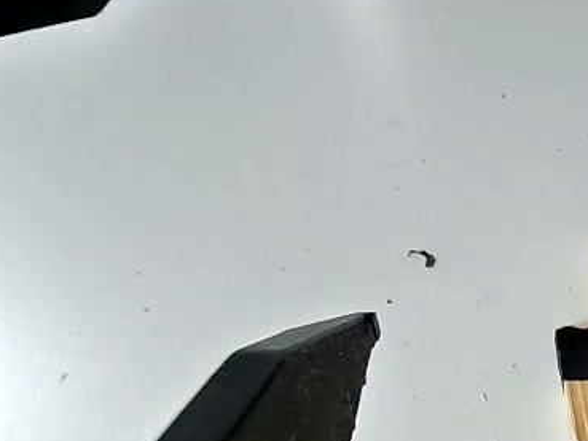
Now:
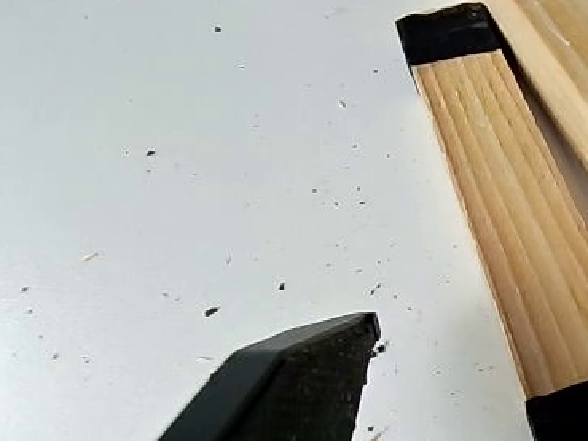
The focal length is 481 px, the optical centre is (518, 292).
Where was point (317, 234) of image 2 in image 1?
out of view
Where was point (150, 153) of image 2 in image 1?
hidden
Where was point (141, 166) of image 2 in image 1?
hidden
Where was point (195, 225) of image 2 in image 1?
out of view
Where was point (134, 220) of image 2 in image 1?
out of view
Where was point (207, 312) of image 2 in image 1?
out of view
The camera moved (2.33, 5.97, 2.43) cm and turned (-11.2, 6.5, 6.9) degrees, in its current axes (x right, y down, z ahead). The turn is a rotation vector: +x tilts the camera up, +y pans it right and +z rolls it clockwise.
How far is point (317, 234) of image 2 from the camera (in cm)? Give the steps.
In image 1: out of view, so can't triangulate
Depth ≈ 12.2 cm
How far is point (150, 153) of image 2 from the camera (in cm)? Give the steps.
In image 1: hidden, so can't triangulate
Depth ≈ 13.7 cm
